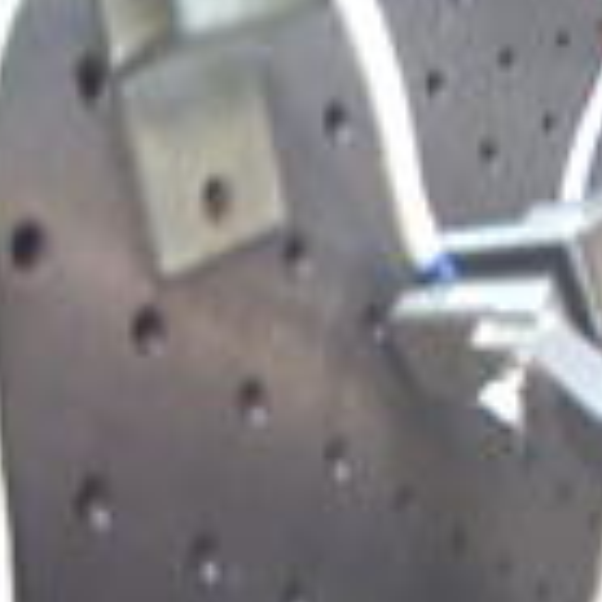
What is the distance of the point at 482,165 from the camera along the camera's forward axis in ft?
0.587

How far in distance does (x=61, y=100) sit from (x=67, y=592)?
61 millimetres

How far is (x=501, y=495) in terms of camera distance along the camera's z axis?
179 millimetres

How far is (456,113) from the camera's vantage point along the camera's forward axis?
16.5cm

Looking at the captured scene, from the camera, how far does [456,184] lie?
0.541ft

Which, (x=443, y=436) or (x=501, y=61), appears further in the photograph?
(x=501, y=61)

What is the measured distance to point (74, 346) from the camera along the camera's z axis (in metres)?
0.106

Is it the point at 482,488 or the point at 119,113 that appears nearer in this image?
the point at 119,113

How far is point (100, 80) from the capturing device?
0.370 feet

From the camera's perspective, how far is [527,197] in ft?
0.608

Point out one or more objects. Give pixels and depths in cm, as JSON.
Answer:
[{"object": "clip", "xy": [203, 145], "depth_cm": 11.7}]

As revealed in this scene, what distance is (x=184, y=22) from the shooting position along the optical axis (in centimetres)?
8.8

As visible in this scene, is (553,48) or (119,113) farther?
(553,48)

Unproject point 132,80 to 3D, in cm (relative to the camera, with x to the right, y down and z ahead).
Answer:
(-2.8, -2.7, 10.8)

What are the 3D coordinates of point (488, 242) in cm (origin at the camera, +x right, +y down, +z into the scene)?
(3.5, -0.8, 12.5)

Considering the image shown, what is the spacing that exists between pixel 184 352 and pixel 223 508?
23 mm

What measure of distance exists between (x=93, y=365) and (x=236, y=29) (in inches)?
1.84
